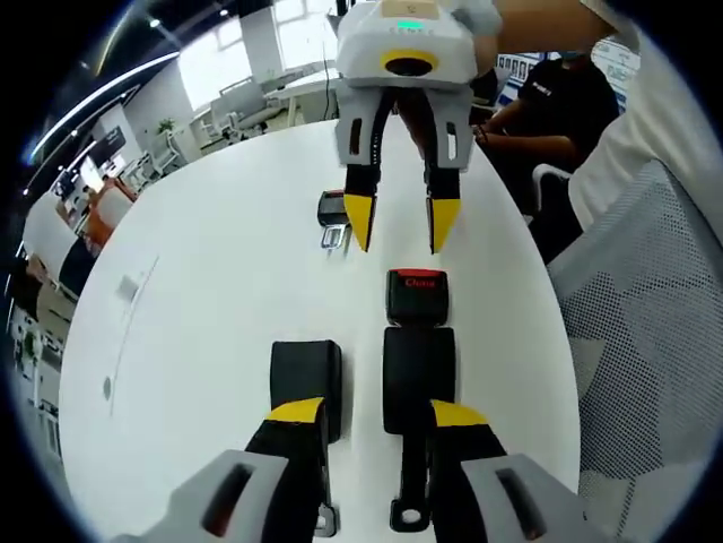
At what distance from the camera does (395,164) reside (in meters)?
0.34

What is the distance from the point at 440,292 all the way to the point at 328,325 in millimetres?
97

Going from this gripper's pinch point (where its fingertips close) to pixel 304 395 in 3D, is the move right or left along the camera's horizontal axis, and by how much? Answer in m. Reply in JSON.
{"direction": "left", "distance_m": 0.048}

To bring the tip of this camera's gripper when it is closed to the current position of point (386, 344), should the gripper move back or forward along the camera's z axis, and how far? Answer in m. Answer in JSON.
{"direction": "forward", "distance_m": 0.041}

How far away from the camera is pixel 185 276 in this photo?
251mm

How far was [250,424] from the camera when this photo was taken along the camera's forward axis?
155mm

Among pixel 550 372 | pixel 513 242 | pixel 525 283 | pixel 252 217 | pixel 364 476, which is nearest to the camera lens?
pixel 364 476

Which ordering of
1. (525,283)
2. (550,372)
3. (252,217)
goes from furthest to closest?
(252,217) > (525,283) > (550,372)

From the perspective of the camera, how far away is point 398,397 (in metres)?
0.14

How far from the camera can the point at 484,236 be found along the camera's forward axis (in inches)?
9.57

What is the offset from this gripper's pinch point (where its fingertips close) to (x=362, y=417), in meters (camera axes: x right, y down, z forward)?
(-0.011, 0.037, 0.041)

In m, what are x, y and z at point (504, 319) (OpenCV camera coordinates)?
(0.118, 0.028, 0.189)

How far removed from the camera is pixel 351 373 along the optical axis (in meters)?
0.18

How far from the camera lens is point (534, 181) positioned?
545 mm

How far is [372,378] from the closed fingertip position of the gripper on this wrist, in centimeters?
5.9

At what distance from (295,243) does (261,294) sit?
0.232 ft

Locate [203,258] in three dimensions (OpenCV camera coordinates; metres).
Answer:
(-0.230, -0.040, 0.265)

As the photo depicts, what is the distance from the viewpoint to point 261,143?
495 millimetres

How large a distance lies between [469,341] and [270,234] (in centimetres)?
25.0

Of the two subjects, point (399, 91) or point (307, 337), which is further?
point (307, 337)

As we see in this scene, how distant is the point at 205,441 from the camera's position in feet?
0.47

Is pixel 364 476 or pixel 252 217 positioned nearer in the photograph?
pixel 364 476

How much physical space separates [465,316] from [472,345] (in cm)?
2.7

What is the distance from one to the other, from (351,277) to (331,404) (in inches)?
4.73

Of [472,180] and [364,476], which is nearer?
[364,476]

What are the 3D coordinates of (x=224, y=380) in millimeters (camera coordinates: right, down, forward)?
(-135, 84, 176)

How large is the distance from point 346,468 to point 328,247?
0.21m
